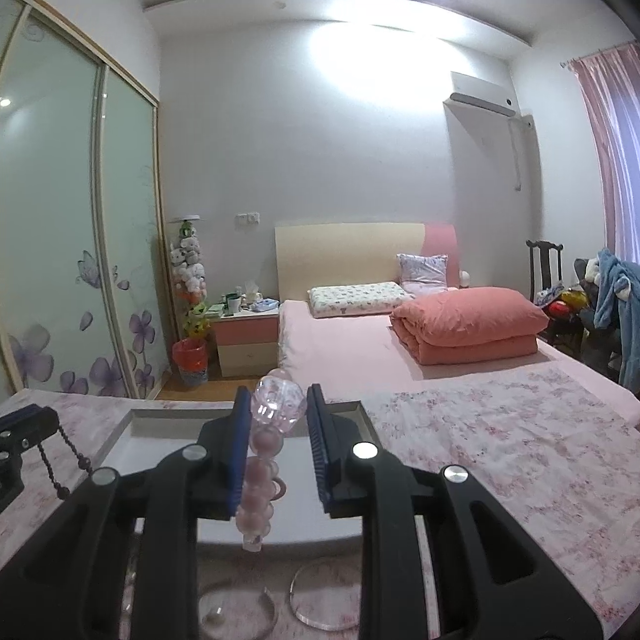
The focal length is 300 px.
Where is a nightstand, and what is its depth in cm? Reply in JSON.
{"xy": [246, 338], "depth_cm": 207.9}
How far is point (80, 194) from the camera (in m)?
1.19
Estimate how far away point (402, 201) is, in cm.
212.8
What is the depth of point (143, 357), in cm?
182.0
